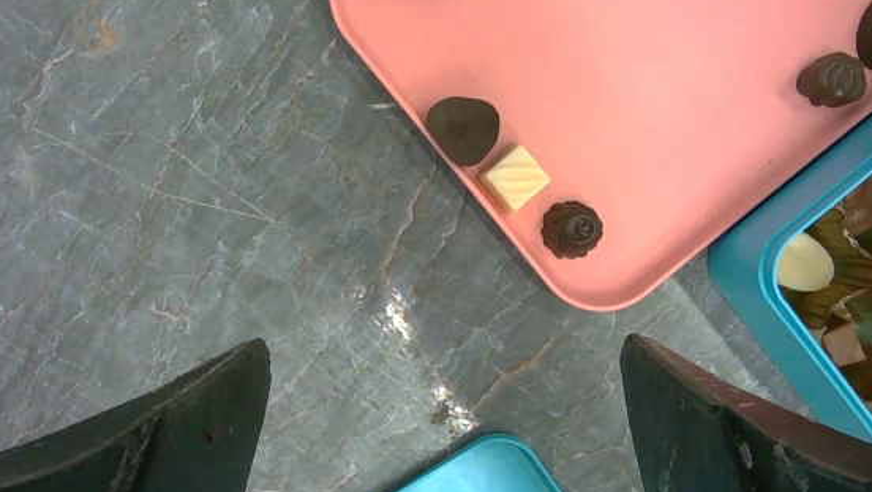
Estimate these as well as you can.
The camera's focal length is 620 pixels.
If paper is unrolled rightward across the image from beyond both, which of the white square chocolate at (517, 177) or the dark chocolate at (833, 81) vanishes under it second? -> The dark chocolate
Sliding the white square chocolate at (517, 177) straight sideways in the image until it meets the dark chocolate at (833, 81), which direction would it travel: left or right? -> Right
In a Cartesian frame with y pointing up over the image, would subtracting the y of the white square chocolate at (517, 177) from the y of the dark chocolate at (833, 81) give a positive or negative number? -> Positive
Treating the image as a 2D array with row 0 at the bottom, is the white square chocolate at (517, 177) in a lower-numbered row than the dark chocolate at (833, 81)? -> Yes
